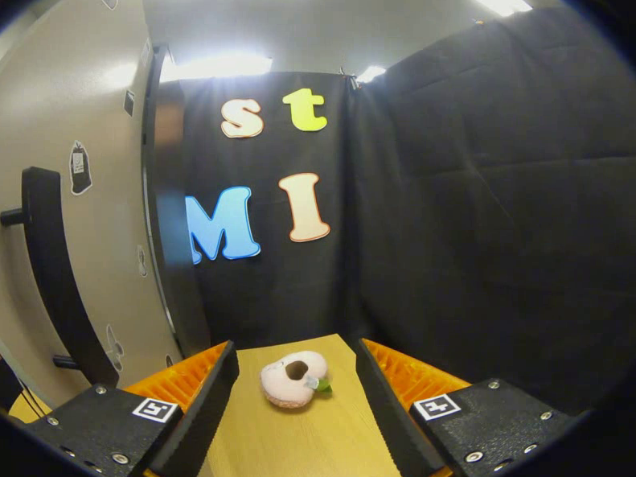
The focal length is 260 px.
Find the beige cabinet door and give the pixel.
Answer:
(102, 199)

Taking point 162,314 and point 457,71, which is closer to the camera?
point 162,314

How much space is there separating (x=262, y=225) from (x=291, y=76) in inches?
36.67

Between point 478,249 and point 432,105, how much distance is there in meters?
0.610

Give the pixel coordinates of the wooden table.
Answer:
(294, 449)

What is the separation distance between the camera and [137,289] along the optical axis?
270 mm

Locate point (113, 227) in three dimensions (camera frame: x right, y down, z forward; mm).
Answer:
(-234, -13, 228)

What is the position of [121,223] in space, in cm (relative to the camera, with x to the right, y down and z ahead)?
(-24.1, -1.9, 24.9)

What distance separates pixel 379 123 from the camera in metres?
1.031

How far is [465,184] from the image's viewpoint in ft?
2.370

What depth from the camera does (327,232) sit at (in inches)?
41.43

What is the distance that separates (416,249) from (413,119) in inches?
22.48

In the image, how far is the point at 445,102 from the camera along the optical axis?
0.732m

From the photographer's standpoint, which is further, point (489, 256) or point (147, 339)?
point (489, 256)

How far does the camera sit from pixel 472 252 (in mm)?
713

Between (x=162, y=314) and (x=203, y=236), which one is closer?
(x=162, y=314)

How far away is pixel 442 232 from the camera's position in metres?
0.803

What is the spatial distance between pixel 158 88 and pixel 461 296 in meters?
1.012

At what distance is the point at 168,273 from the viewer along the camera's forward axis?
0.380 m
